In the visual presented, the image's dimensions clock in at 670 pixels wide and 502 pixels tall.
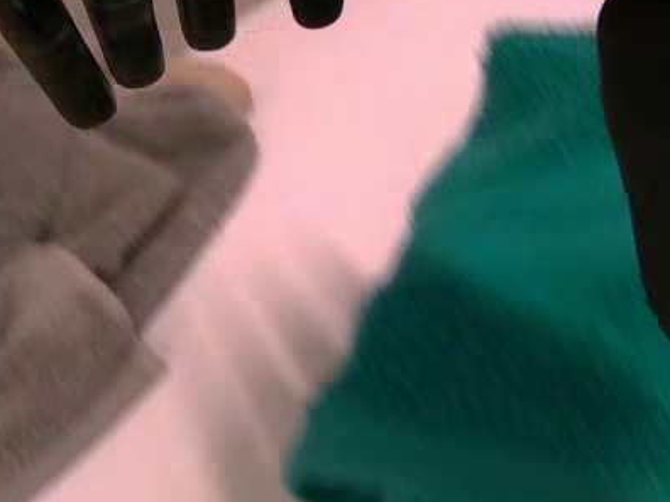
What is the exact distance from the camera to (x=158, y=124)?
0.406 m

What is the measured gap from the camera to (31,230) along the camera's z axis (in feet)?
1.121

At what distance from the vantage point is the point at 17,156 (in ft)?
1.144

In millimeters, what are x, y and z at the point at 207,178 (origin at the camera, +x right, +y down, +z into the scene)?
(-76, -43, 398)

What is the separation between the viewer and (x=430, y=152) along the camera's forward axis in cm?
35.4

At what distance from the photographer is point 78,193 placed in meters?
0.353

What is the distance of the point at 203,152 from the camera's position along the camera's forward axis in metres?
0.414

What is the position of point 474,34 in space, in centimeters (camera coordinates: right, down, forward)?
(8.7, -13.5, 42.1)

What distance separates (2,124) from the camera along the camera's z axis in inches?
13.89

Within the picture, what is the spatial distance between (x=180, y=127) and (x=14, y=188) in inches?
4.22

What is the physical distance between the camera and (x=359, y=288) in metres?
0.310

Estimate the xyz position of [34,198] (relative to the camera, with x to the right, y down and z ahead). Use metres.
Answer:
(-0.156, -0.027, 0.345)

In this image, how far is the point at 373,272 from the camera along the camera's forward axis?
1.029 feet
